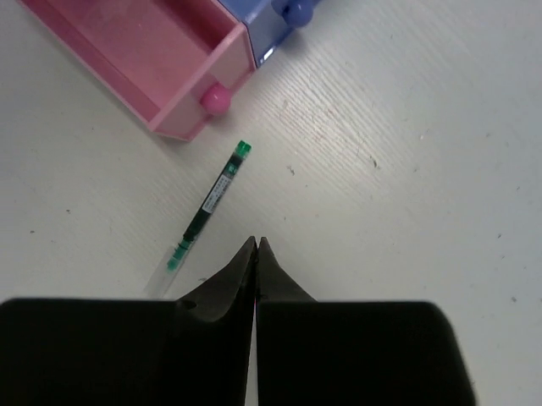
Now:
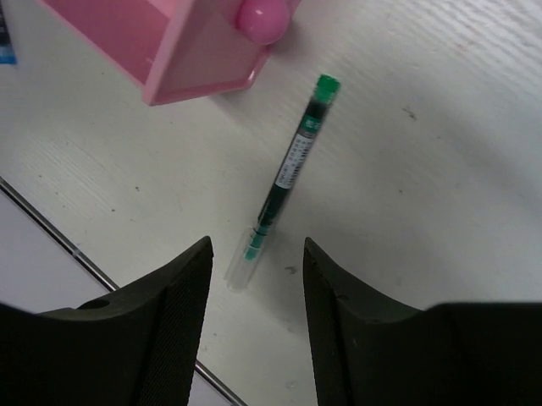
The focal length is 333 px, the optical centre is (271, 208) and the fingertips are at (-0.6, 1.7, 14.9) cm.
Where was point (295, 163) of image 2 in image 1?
[218, 194]
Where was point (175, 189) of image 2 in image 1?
[109, 212]
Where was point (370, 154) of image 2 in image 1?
[266, 193]
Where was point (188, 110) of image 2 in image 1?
[136, 151]
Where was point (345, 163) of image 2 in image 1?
[250, 198]
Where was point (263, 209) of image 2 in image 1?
[189, 228]
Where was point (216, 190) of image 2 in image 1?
[148, 214]
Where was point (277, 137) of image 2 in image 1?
[204, 177]
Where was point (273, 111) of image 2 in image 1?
[204, 159]
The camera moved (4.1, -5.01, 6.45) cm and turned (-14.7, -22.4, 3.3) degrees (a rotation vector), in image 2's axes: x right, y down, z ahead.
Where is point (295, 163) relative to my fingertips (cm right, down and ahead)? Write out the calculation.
Same point in image 1: (218, 194)
Lens distortion: small
Without the rotation = (218, 194) rotated by (14.7, 22.4, -3.3) degrees = (348, 103)
Shift in y = 103 − 163 = -60 px
Pixels from centre = 103 − 208 = -105 px
Depth = (focal length × move down − pixels from centre × move ahead) / shift = (333 × (-5.01) − (-105) × 6.45) / (-60) = (-1668.33 − (-677.25)) / (-60) = -991.08 / (-60) = 16.5 cm
Right of the camera = (x − centre x) × depth / focal length = (295 − 271) × 16.5 / 333 = 1.2 cm
Down from the camera = (y − centre y) × depth / focal length = (163 − 208) × 16.5 / 333 = -2.2 cm
Offset = (right, down, depth) − fingertips = (1.2, -2.2, 16.5) − (-0.6, 1.7, 14.9) = (1.8, -3.9, 1.6) cm
Between the fingers? no
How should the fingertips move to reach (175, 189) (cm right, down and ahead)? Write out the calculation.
Same point in image 1: (109, 212)
Lens distortion: small
Without the rotation = (109, 212) rotated by (14.7, 22.4, -3.3) degrees = (247, 133)
Shift in x = 247 − 175 = 72 px
Pixels from centre = 247 − 271 = -24 px
Depth = (focal length × move right − pixels from centre × move ahead) / shift = (333 × 4.1 − (-24) × 6.45) / 72 = (1365.3 − (-154.8)) / 72 = 1520.1 / 72 = 21.1 cm
Right of the camera = (x − centre x) × depth / focal length = (175 − 271) × 21.1 / 333 = -6.1 cm
Down from the camera = (y − centre y) × depth / focal length = (189 − 208) × 21.1 / 333 = -1.2 cm
Offset = (right, down, depth) − fingertips = (-6.1, -1.2, 21.1) − (-0.6, 1.7, 14.9) = (-5.5, -2.9, 6.2) cm
Between the fingers? no
